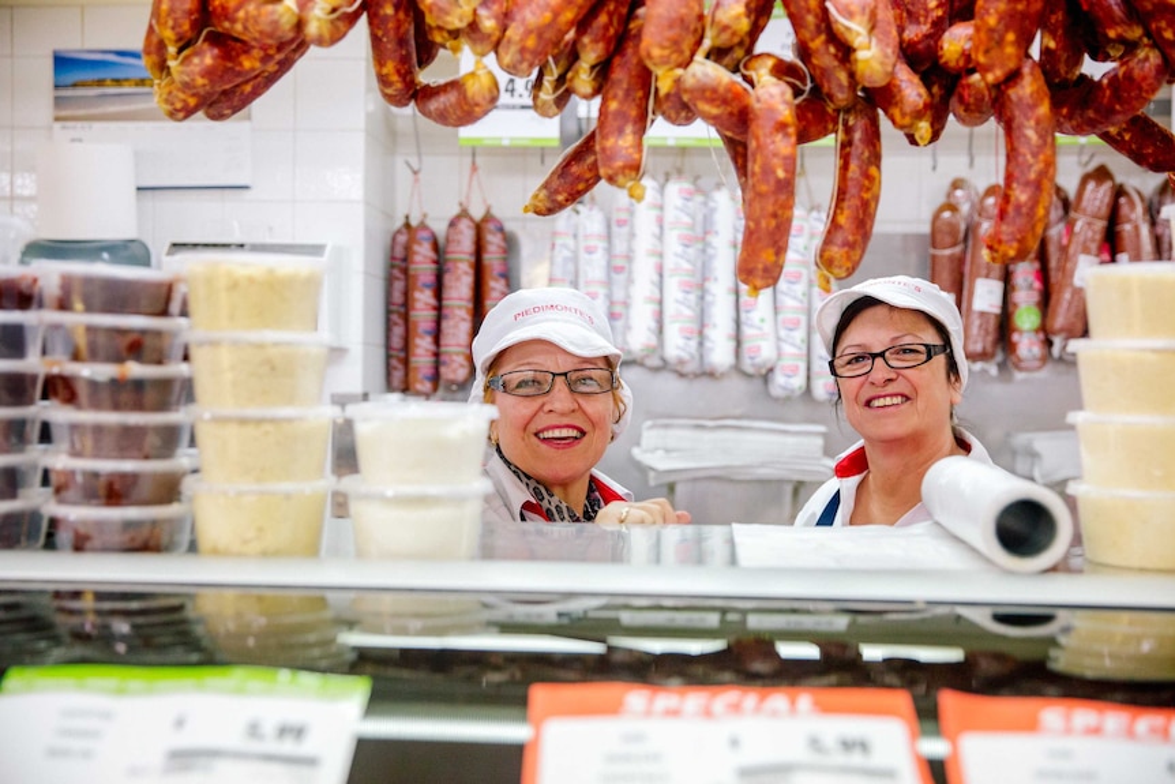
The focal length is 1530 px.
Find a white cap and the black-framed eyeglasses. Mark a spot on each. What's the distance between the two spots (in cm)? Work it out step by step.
White cap: at (551, 327), depth ~ 157.6 cm
Black-framed eyeglasses: at (548, 382), depth ~ 161.0 cm
Difference across the image ~ 5.6 cm
Depth difference = 161.0 - 157.6 = 3.4 cm
Distance = sqrt(difference across the image**2 + depth difference**2) = sqrt(5.6**2 + 3.4**2) = 6.6 cm
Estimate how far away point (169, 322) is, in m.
0.854
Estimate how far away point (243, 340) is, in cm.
83.5
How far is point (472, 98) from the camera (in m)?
0.915
